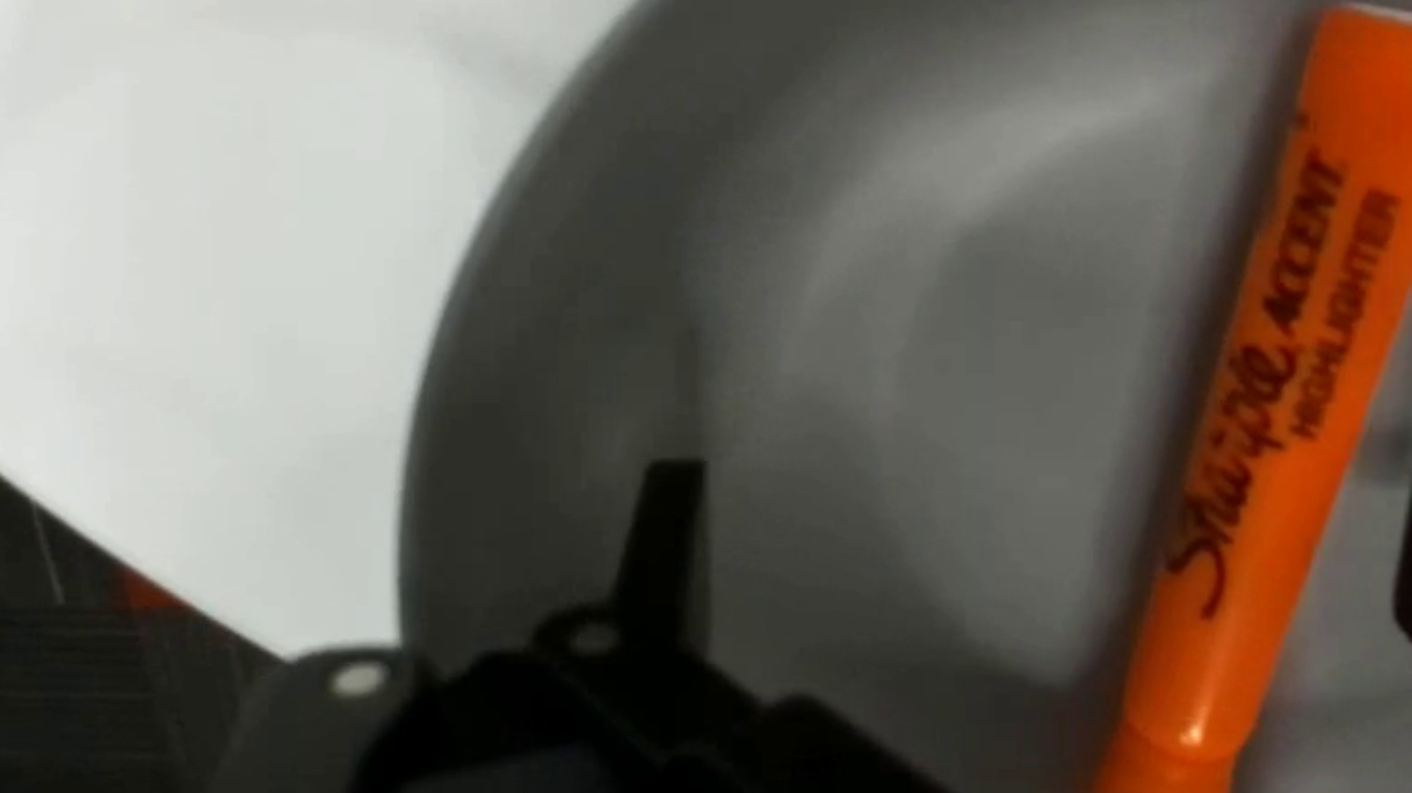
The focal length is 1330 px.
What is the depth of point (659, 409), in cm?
14.8
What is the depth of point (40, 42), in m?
0.182
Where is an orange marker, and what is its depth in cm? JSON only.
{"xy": [1291, 403], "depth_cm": 15.6}
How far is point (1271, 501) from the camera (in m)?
0.160
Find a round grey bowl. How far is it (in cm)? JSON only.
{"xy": [810, 253], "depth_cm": 15.8}
